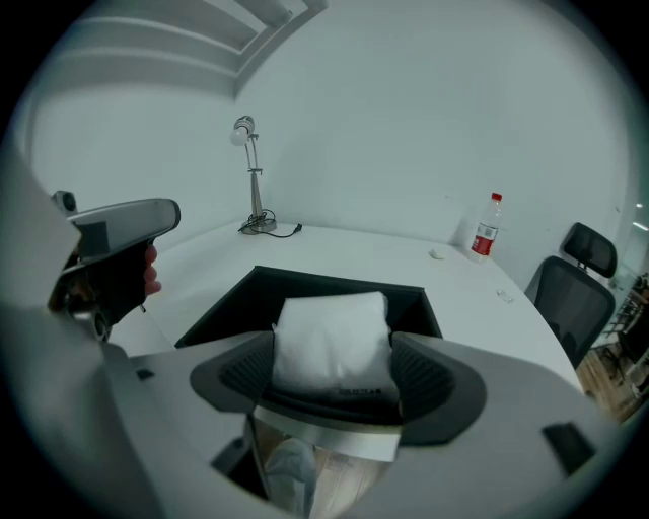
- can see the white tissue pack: yep
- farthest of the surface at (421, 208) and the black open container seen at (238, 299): the surface at (421, 208)
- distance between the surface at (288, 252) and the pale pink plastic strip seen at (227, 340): can't see any pale pink plastic strip
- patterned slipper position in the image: no patterned slipper visible
